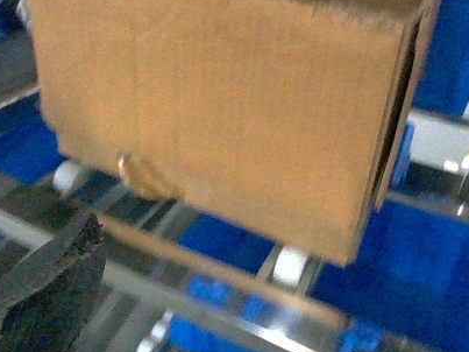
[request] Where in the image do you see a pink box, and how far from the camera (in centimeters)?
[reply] No pink box in this image.
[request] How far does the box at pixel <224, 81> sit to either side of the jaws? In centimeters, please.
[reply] left: 3.4
